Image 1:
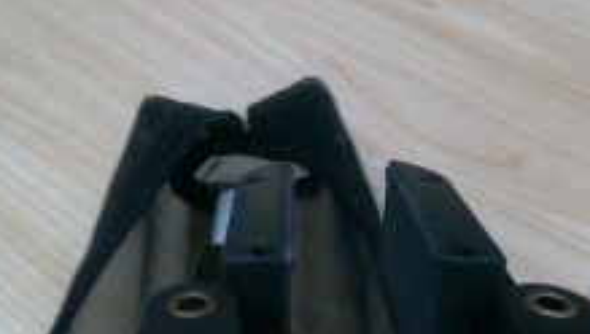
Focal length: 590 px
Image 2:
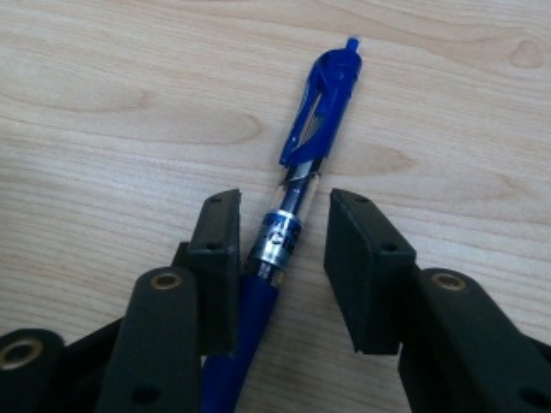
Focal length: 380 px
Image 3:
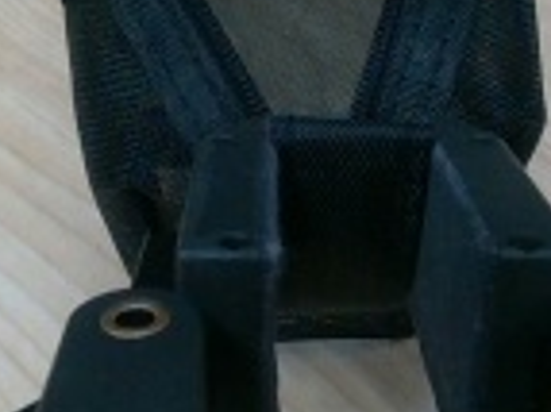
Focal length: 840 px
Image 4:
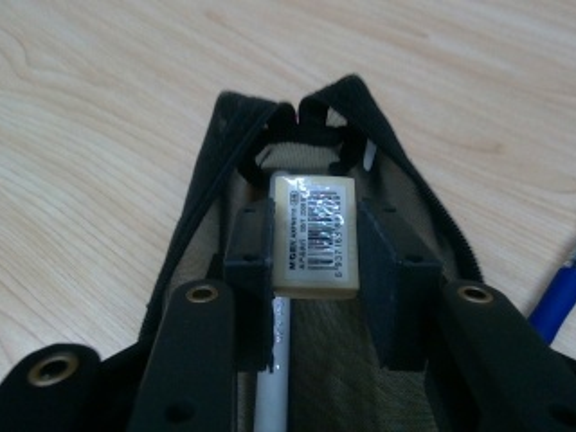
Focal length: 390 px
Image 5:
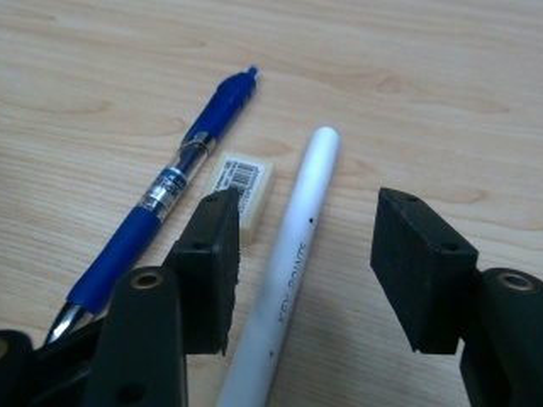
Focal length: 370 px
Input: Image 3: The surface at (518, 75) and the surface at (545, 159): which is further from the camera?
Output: the surface at (545, 159)
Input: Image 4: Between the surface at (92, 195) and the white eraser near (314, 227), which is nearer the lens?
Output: the white eraser near (314, 227)
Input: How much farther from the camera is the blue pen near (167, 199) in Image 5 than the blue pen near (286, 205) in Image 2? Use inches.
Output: 1.4 inches
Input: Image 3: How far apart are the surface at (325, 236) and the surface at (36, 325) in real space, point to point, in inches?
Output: about 3.6 inches
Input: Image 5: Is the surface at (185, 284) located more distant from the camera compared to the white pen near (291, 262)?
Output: no
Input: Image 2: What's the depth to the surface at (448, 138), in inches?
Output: about 5.2 inches
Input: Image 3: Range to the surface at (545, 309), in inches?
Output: about 3.0 inches
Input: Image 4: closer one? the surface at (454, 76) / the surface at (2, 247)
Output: the surface at (2, 247)
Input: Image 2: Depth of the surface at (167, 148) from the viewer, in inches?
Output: about 4.9 inches
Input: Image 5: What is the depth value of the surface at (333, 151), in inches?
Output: about 6.0 inches
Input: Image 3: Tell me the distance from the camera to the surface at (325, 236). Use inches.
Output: about 3.9 inches
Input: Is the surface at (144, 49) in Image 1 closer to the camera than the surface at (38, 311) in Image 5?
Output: no
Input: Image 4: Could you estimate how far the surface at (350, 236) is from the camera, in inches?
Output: about 4.0 inches
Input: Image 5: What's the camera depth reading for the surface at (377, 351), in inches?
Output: about 4.6 inches
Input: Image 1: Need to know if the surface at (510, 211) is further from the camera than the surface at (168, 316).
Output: yes
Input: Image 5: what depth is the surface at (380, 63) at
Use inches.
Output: about 7.9 inches
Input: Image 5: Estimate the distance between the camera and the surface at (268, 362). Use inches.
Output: about 4.2 inches
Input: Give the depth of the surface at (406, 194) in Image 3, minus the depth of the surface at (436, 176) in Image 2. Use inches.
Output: -1.1 inches
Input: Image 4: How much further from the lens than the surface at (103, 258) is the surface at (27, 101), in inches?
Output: about 2.0 inches
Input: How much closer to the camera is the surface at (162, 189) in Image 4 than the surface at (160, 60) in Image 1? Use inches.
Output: 2.7 inches
